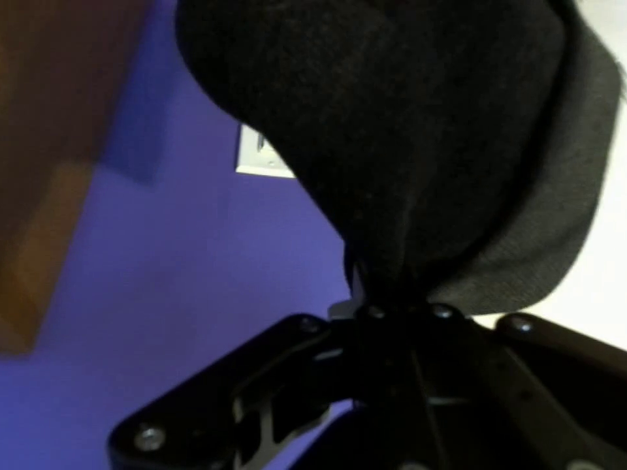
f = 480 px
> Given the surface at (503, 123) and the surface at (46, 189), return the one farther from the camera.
Looks like the surface at (46, 189).
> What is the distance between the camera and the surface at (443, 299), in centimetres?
Its depth is about 15.0 centimetres.
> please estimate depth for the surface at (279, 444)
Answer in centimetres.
Maybe 11.1 centimetres.
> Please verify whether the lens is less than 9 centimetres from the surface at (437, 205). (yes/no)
No.
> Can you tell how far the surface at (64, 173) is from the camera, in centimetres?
It's 39.6 centimetres away.
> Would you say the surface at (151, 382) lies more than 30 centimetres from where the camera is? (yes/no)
Yes.
